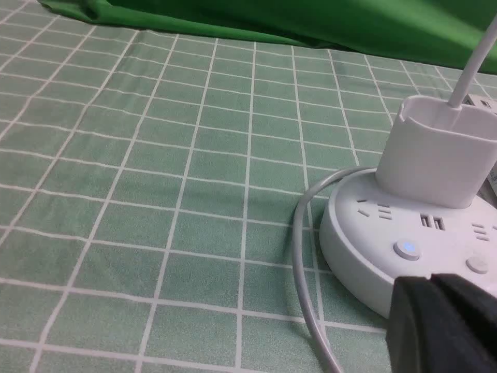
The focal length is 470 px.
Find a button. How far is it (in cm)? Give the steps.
Position in the image: (407, 250)
Edge pixels: (394, 244), (418, 256)
Size in the image = √((418 - 394)² + (256 - 244)²) = 27 px
True size ≈ 1.5 cm
Depth = focal length × true size / size in the image = 470 × 1.5 / 27 = 26.1 cm
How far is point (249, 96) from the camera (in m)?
0.50
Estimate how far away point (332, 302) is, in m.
0.29
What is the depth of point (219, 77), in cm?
52.4
